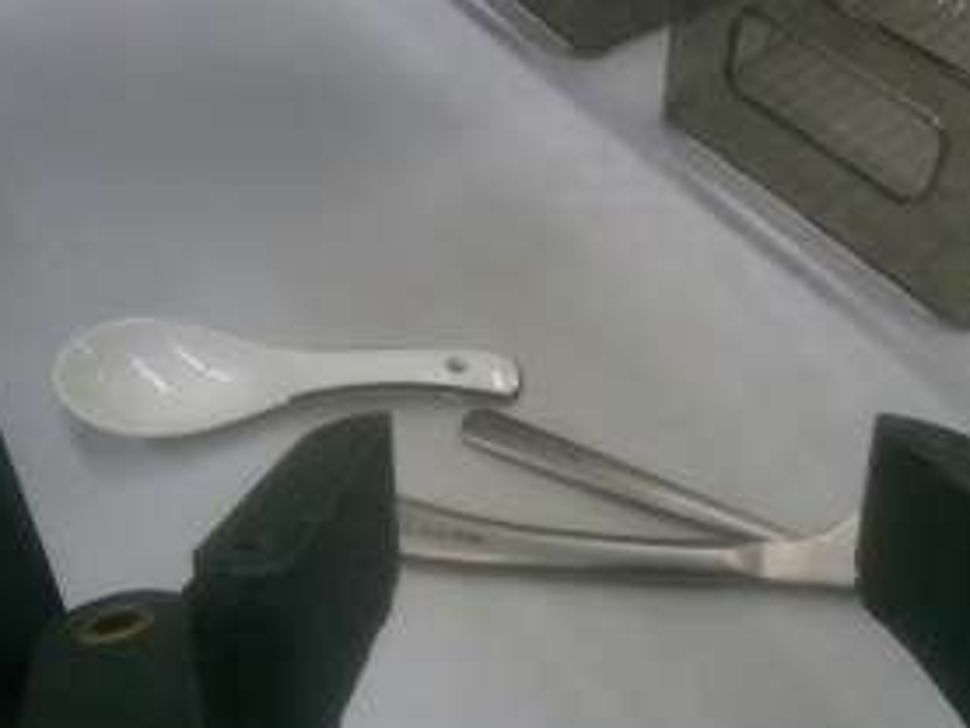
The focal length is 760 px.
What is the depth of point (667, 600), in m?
0.203
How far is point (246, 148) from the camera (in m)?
0.304
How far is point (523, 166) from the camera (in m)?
0.296
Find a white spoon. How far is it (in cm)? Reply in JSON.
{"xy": [155, 379], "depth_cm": 22.6}
